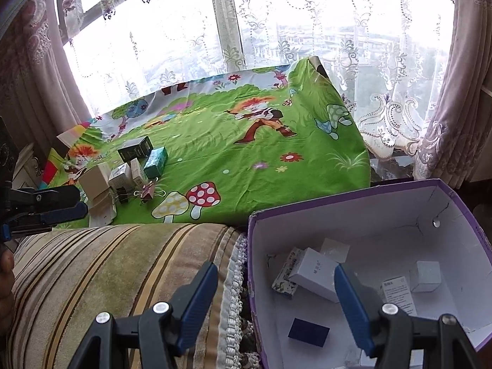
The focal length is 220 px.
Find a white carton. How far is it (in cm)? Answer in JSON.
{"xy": [314, 277], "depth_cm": 26.4}
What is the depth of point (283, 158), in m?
0.348
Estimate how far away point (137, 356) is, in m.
0.085
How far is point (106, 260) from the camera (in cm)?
14.6
